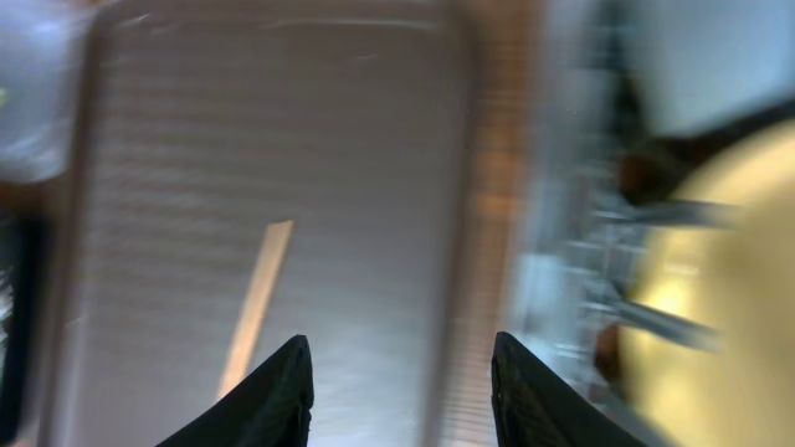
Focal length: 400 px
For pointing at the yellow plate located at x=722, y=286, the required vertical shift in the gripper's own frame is down.
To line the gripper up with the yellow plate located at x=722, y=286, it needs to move 16.6 centimetres to the right.
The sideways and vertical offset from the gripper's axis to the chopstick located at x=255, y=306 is 9.9 centimetres to the left and 10.1 centimetres down.
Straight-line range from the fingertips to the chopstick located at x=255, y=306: 21.5 centimetres.
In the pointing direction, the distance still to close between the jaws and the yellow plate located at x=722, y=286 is 9.9 centimetres.
